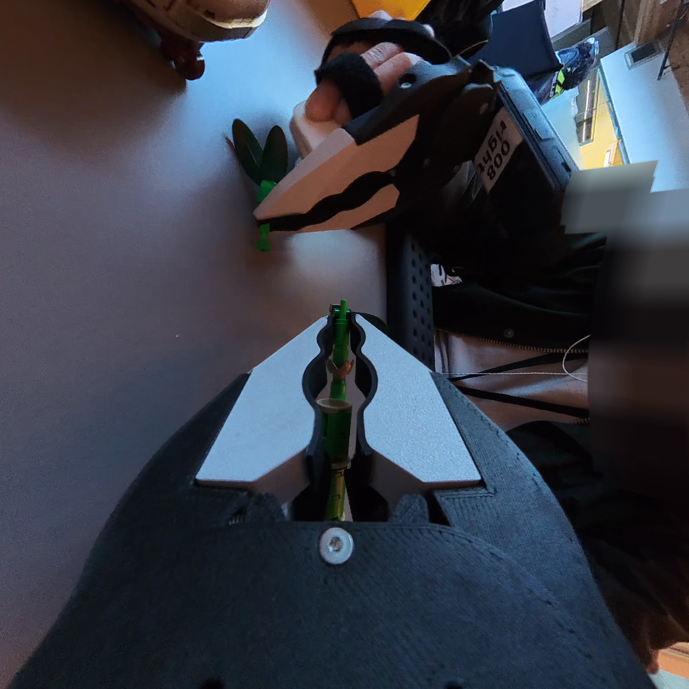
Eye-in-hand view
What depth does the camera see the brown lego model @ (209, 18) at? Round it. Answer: I'd say 5 in.
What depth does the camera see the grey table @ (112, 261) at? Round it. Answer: I'd say 5 in.
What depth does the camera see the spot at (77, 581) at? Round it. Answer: I'd say 4 in.
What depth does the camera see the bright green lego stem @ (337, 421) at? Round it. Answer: I'd say 5 in.
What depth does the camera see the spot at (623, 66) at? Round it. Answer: I'd say 186 in.
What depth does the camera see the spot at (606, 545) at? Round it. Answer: I'd say 11 in.
